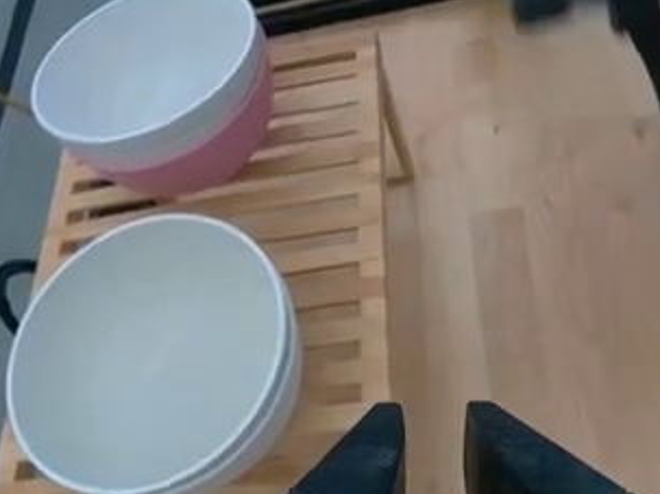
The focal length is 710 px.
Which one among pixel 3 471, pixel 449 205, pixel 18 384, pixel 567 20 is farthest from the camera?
pixel 567 20

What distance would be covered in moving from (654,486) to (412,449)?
180 mm

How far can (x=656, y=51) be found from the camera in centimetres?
39.5

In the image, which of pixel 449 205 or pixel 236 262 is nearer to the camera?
pixel 236 262

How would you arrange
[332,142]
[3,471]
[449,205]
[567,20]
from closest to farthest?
[3,471] → [332,142] → [449,205] → [567,20]

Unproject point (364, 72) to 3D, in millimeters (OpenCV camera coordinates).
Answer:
(27, -127, 531)

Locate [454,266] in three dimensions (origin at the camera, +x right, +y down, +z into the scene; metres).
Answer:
(0.110, 0.018, 0.616)

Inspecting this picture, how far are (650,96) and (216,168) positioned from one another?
1.398 feet

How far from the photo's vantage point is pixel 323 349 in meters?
0.421

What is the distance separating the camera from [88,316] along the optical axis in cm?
39.9

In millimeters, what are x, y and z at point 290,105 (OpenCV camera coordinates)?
(-27, -103, 533)

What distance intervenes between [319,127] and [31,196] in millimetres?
1770

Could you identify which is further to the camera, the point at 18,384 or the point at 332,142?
the point at 332,142

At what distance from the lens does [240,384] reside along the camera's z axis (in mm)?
392

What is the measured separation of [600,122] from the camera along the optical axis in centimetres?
65.1

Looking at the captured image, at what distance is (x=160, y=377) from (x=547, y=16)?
0.979 ft

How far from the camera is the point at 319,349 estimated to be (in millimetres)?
421

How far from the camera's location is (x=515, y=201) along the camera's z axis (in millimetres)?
633

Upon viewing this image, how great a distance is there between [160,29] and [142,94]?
4.8cm

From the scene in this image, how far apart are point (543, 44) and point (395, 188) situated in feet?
0.717

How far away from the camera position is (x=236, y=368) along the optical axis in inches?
15.73

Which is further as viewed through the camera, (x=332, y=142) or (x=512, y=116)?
(x=512, y=116)

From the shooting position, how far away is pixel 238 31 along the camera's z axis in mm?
482
